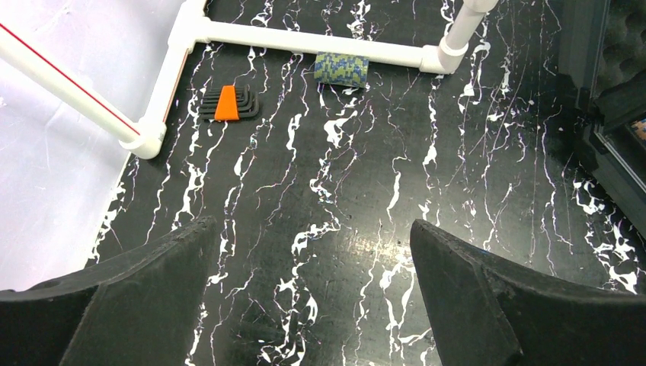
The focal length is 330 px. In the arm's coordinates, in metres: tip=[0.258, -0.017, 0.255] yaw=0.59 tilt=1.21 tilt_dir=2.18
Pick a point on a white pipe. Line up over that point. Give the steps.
White pipe: pixel (27, 59)
Going straight down, the gripper lands at: (323, 269)
Offset right in the picture ≈ -0.209 m
Offset up in the picture ≈ 0.132 m
Picture right, in the arm's axes = (cos(yaw), sin(yaw)) = (cos(0.59), sin(0.59)) = (0.831, 0.556)
Picture up, in the arm's axes = (-sin(yaw), cos(yaw)) = (-0.556, 0.831)
Move = offset right * picture right + offset up * picture up = -0.209 * (0.831, 0.556) + 0.132 * (-0.556, 0.831) = (-0.247, -0.007) m
New position = tip + move = (0.258, -0.017) + (-0.247, -0.007) = (0.011, -0.024) m
Length of the move = sqrt((-0.247)^2 + (-0.007)^2) = 0.247 m
Lined up already (within 0.02 m)? 0.247 >= 0.02, so no
